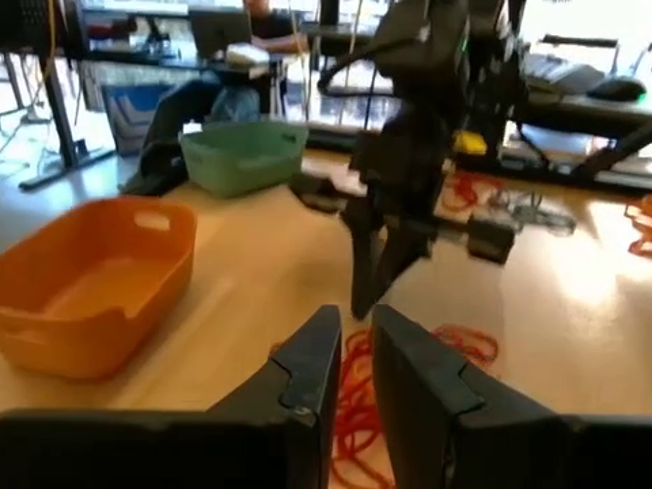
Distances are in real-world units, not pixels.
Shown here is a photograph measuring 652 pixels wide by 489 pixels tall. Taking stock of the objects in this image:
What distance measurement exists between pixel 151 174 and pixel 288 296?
0.296 m

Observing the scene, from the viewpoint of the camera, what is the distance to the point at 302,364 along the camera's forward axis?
7.2 centimetres

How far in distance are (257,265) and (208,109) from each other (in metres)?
2.231

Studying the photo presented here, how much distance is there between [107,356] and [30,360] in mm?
47

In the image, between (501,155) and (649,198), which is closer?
(649,198)

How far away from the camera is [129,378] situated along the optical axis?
273 mm

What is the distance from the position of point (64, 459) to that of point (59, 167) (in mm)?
3045

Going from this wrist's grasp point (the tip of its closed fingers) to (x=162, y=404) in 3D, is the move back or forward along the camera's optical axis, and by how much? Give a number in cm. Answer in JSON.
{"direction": "forward", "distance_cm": 14.8}

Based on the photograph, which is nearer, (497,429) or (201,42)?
(497,429)

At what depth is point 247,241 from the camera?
17.01 inches

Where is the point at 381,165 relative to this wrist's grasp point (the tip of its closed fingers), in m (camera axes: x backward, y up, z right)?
(-0.190, 0.074, 0.030)

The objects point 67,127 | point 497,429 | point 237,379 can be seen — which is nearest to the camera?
point 497,429

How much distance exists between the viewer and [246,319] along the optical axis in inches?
13.00

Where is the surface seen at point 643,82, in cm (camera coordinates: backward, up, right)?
(-84.0, 30.6, 59.8)

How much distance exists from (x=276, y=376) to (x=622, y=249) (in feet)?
1.656

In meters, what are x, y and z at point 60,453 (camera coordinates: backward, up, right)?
(-0.035, -0.017, -0.022)

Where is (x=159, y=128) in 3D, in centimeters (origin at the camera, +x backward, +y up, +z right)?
(-236.7, 63.1, -90.5)

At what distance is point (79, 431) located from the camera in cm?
3.4

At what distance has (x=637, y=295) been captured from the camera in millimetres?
390

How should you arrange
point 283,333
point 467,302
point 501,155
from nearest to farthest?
point 283,333 < point 467,302 < point 501,155

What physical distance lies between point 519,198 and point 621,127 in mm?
373

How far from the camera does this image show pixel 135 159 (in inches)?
110.78

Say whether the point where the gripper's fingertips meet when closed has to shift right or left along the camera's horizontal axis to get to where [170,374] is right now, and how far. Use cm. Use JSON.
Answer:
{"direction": "left", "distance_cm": 10.7}

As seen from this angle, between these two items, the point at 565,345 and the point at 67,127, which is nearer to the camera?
the point at 565,345

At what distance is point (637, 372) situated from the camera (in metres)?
0.306

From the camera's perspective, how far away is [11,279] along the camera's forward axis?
0.286 meters

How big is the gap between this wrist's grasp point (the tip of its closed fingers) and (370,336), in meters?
0.215
